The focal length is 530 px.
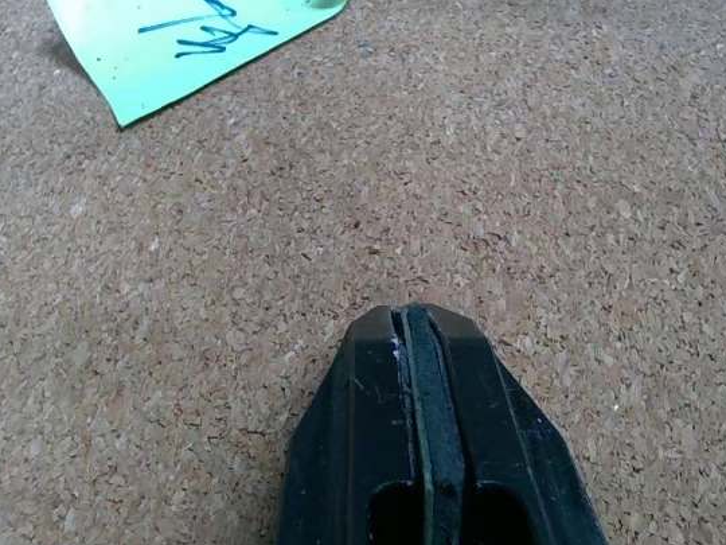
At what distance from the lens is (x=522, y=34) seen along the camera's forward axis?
5.66 inches

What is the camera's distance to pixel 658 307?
0.343 feet

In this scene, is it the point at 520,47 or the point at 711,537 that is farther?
the point at 520,47

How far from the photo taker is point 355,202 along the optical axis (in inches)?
4.77

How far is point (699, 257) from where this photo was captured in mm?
109

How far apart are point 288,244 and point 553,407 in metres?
0.063

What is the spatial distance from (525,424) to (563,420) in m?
0.034

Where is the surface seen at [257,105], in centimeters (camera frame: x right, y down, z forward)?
(-2.7, -4.3, 13.8)

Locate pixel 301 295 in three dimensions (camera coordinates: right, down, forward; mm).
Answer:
(-13, 5, 111)

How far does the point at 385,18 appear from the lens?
0.494 feet

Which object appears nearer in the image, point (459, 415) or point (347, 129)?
point (459, 415)

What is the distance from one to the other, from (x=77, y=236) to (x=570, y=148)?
117 millimetres

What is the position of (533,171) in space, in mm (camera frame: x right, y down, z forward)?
(39, -23, 122)

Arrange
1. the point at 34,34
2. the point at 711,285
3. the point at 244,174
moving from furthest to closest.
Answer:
the point at 34,34 → the point at 244,174 → the point at 711,285

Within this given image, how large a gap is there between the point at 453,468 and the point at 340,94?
10.5 centimetres

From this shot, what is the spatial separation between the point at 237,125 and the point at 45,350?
0.069 metres

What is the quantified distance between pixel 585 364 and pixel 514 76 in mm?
77

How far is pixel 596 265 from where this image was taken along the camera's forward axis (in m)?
0.110

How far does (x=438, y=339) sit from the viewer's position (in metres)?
0.080

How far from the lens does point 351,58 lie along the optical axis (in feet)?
0.472

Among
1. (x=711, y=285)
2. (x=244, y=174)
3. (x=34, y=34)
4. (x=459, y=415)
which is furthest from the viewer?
(x=34, y=34)

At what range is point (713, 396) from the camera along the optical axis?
0.096 m

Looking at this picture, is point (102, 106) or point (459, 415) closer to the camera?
point (459, 415)
